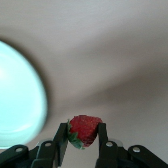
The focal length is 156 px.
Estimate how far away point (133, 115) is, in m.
0.251
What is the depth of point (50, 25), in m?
0.225
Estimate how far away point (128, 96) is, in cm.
24.2
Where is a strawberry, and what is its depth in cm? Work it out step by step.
Pixel: (83, 129)
Endpoints: (80, 148), (86, 115)
Size in the image = √((86 - 80)² + (148 - 115)²) = 34 px
Actual size ≈ 3.1 cm
Depth = focal length · actual size / size in the image = 156 · 3.1 / 34 = 14.2 cm
